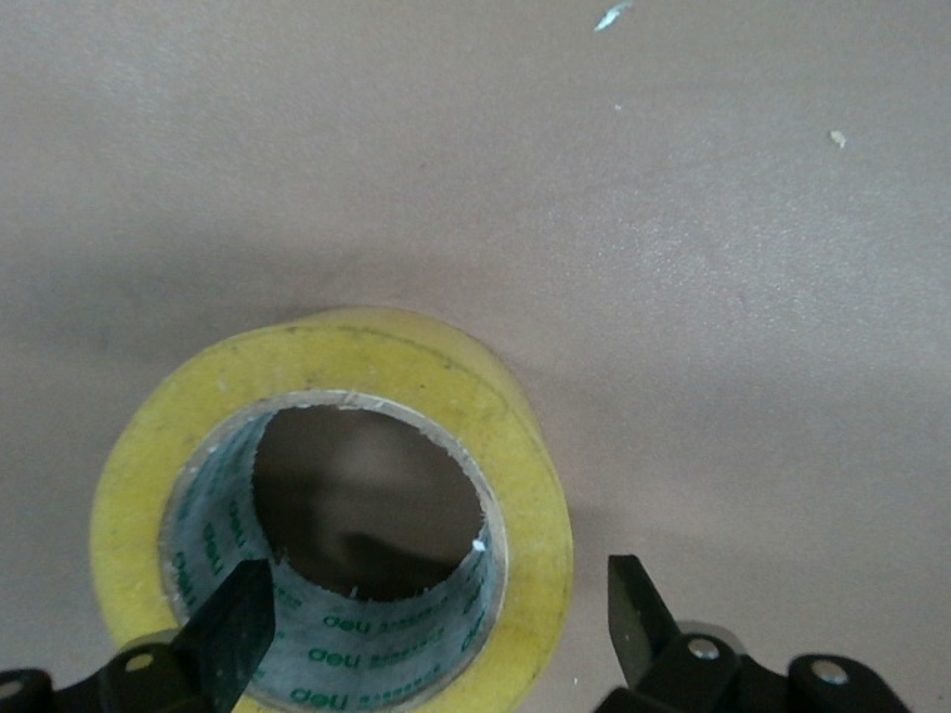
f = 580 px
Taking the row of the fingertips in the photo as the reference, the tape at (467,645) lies below it.
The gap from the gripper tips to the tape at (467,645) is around 3.1 centimeters.
